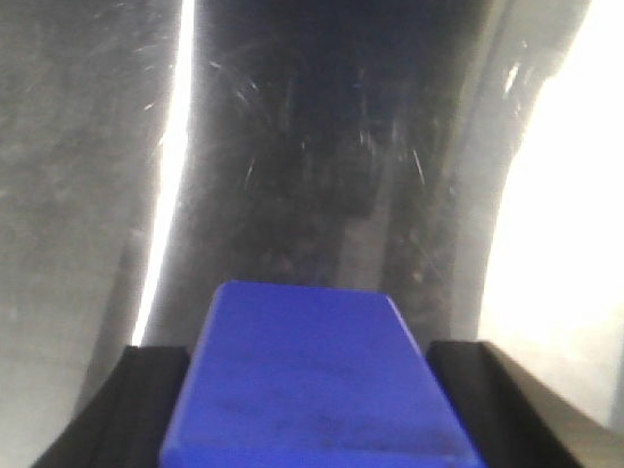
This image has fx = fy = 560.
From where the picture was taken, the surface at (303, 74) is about 0.253 metres away.
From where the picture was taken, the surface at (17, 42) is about 0.256 metres away.
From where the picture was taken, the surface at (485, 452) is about 0.082 metres away.
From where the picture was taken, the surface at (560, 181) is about 0.242 metres away.
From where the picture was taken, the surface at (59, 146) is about 0.248 metres away.
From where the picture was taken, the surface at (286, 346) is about 0.098 metres away.
